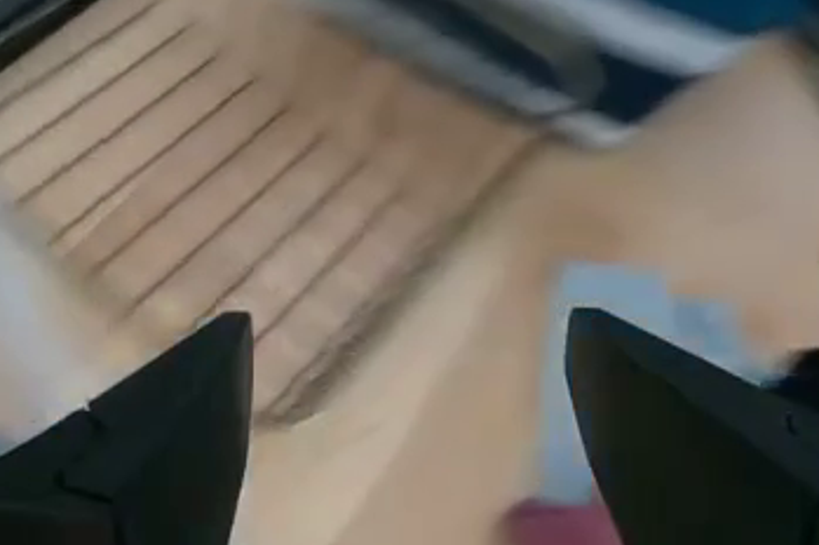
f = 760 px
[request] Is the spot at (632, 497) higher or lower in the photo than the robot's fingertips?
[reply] The spot at (632, 497) is lower in the photo.
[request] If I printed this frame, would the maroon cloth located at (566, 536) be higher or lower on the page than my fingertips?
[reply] The maroon cloth located at (566, 536) is lower in the frame.
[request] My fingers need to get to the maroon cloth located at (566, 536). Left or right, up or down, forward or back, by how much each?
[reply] I'd say 9 centimeters to the right, 18 centimeters down and 15 centimeters forward.
